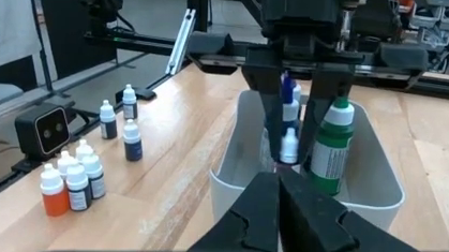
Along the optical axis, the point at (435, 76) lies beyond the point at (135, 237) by 41.6 cm.
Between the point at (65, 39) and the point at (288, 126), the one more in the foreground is the point at (288, 126).
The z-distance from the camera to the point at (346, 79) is 25.2 cm.
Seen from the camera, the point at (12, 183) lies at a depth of 35.7 cm.
